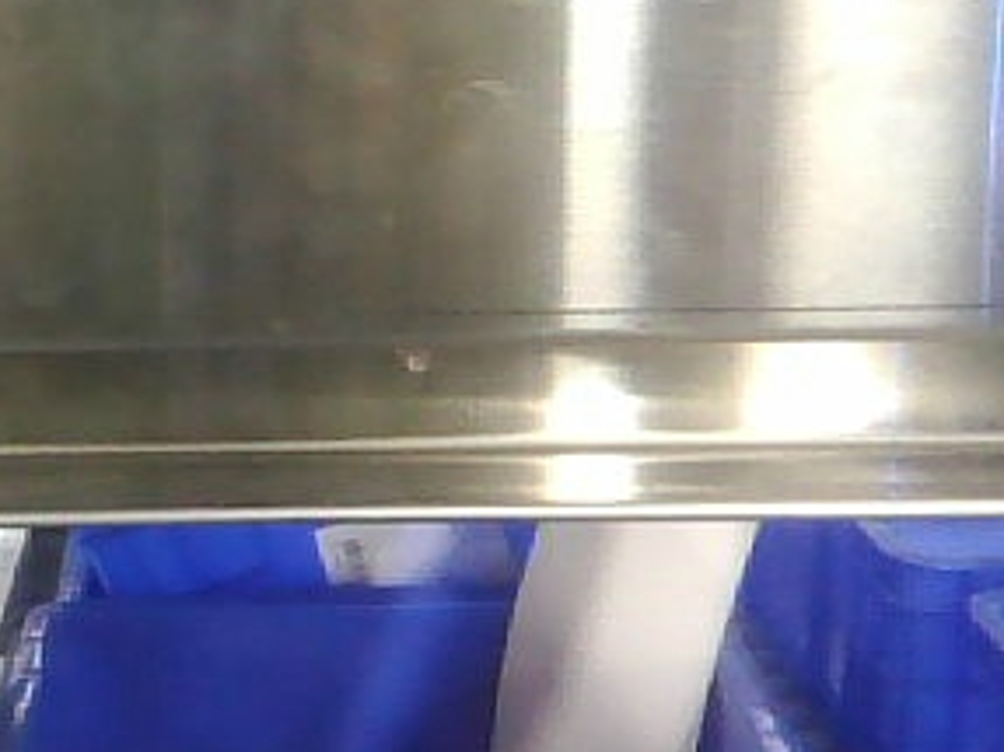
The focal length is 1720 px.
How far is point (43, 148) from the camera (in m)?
0.27
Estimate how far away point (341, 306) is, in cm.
27.5
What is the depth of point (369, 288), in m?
0.27
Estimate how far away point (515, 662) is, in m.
0.87
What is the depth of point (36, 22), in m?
0.26
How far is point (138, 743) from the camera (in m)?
0.90
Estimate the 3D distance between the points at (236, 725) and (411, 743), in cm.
9.1
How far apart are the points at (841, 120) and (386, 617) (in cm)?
64.5
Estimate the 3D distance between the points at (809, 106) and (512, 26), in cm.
4.8
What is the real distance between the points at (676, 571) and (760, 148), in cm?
60.1
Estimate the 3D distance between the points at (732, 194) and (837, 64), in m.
0.03
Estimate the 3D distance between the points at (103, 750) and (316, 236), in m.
0.68
